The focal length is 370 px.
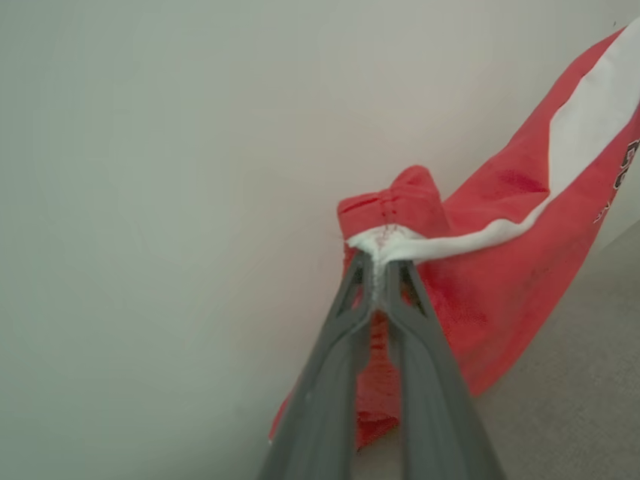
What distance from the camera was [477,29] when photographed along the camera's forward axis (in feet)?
0.83

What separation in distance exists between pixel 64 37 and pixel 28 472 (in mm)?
214

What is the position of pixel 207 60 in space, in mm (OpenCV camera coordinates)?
(-53, -86, 179)

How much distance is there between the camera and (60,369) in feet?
0.65

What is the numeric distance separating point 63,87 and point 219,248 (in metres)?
0.10

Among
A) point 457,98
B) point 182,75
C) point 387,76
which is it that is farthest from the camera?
point 457,98

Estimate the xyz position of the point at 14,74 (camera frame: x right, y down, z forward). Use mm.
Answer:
(-117, -64, 149)

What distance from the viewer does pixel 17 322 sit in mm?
180

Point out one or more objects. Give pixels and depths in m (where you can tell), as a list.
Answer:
- pale wall [118,152]: 0.176 m
- red garment [493,265]

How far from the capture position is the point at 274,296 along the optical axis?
24.7cm

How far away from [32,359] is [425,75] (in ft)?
0.90

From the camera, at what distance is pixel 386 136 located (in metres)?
0.25

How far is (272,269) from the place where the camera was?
23.9 centimetres

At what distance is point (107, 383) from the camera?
0.21 m

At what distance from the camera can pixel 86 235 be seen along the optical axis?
7.15 inches

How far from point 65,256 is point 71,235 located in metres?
0.01

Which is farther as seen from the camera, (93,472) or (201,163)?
(93,472)

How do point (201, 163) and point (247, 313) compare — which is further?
point (247, 313)
